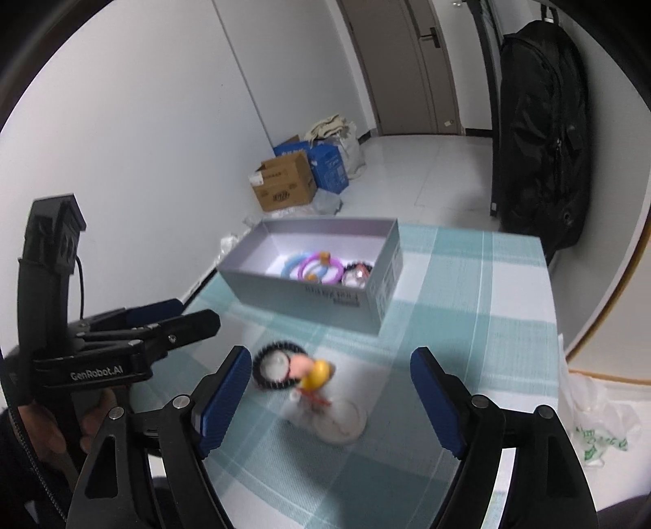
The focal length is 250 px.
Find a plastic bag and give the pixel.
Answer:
(598, 423)

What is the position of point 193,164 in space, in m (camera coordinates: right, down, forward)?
(-0.601, -0.511, 0.877)

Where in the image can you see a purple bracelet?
[321, 269]

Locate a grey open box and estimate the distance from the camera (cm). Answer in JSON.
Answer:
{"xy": [309, 295], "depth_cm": 21.5}

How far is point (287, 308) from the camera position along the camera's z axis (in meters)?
0.251

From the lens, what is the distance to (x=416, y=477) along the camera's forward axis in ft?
0.403

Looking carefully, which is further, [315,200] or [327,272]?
[315,200]

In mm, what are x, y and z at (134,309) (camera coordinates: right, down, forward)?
(-172, 23, 167)

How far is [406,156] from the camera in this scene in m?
1.613

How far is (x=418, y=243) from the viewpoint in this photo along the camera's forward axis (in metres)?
0.293

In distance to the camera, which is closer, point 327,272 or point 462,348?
point 462,348

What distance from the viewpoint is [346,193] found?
4.547 feet

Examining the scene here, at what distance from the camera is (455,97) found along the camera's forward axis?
154.5 cm

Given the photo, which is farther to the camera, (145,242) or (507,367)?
(145,242)

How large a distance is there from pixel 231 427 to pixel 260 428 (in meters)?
0.030

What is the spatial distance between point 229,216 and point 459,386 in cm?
122.2

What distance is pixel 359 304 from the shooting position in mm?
193

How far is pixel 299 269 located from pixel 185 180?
36.36 inches

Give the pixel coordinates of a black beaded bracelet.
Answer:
[276,366]

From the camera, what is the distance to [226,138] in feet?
3.209

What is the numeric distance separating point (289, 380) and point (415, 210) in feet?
3.523
